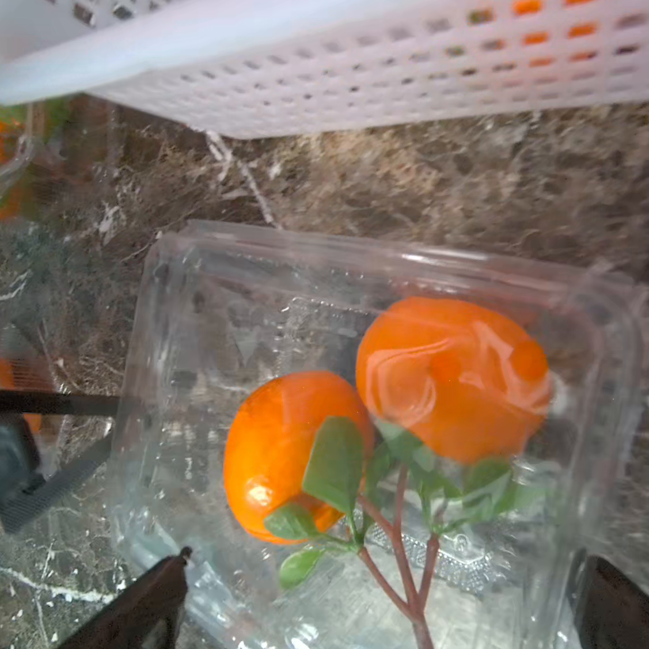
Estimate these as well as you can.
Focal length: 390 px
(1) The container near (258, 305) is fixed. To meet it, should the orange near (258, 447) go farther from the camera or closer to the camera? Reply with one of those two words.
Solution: Farther.
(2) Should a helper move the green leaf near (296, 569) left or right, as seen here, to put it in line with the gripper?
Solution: Right.
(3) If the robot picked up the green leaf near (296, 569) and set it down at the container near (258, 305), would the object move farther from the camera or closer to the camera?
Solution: Farther.
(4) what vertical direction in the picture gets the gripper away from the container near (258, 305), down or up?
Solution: Down.
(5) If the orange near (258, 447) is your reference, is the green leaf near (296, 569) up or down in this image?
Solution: Down.
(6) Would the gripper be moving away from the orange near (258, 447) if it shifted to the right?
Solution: Yes.
